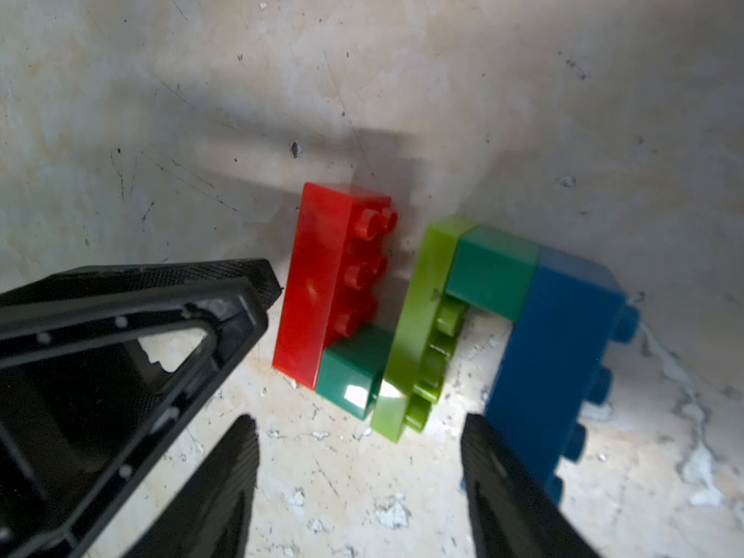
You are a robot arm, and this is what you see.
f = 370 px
range to the red brick near [317, 274]:
12.0 cm
breadth of the small dark-green brick near [350, 366]:
2.0 cm
dist the red brick near [317, 274] to the lime brick near [417, 319]:
3.5 cm
nearer the camera, the blue brick near [544, 360] or the small dark-green brick near [350, 366]:
the blue brick
